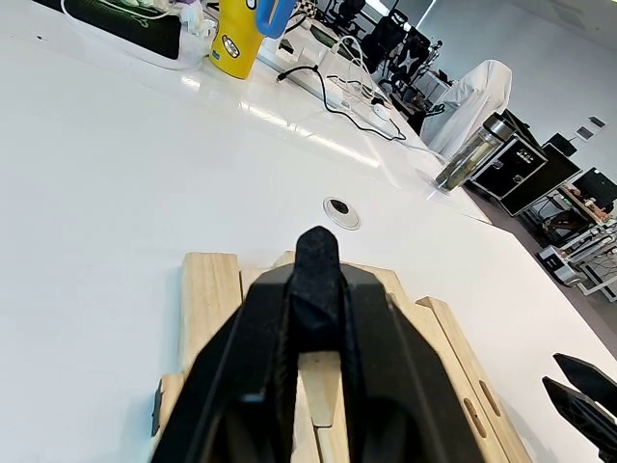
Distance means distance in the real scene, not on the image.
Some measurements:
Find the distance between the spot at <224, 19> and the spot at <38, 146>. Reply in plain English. I get 0.379 m.
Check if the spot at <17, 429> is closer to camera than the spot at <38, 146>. Yes.
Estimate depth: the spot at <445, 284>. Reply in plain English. Maybe 0.417 m.
